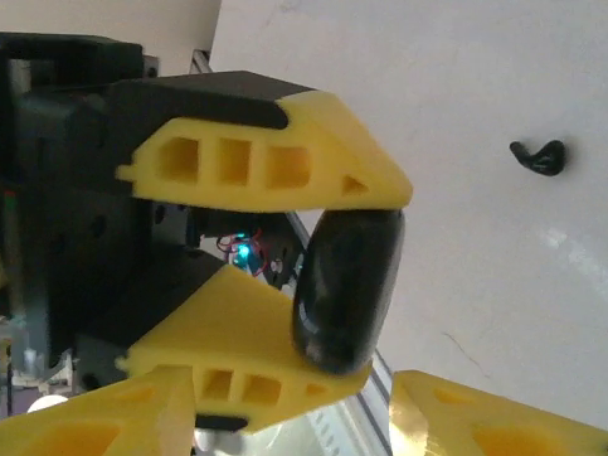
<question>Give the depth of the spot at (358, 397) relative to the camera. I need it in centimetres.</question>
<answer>Maybe 39.3 cm.</answer>
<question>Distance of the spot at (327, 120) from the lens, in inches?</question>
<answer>I'd estimate 4.3 in.</answer>
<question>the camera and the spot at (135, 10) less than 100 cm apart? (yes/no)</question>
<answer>Yes.</answer>
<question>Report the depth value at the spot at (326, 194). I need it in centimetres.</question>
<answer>Somewhere near 11.2 cm.</answer>
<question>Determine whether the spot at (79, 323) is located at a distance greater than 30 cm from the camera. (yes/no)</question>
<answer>No.</answer>
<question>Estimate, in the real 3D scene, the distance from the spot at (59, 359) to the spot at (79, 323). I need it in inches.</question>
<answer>Looks like 0.5 in.</answer>
